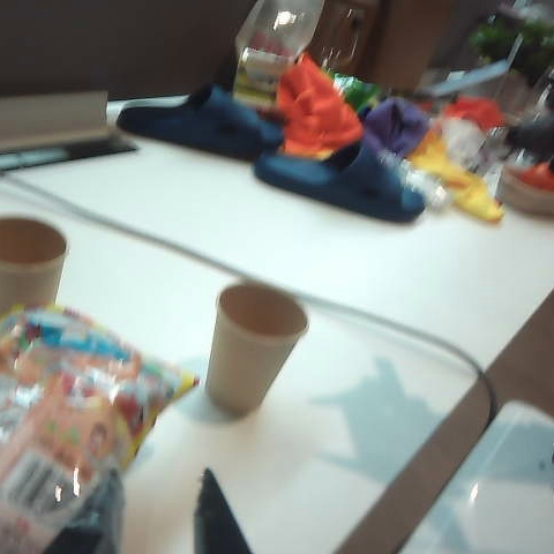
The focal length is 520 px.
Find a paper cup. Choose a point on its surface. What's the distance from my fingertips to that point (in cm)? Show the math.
Where the fingertips would meet: pixel (159, 488), depth ≈ 9.5 cm
Paper cup: pixel (261, 322), depth ≈ 45.4 cm
Forward = object depth − fingertip depth = 45.4 − 9.5 = 35.9 cm
Right of the fingertips ≈ 5.3 cm
Down from the fingertips ≈ 0.1 cm
Total distance = √(forward² + right² + down²) = √(35.9² + 5.3² + 0.1²) = 36.3 cm
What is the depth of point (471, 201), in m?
0.92
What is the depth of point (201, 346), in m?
0.50
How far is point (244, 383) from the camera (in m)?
0.42
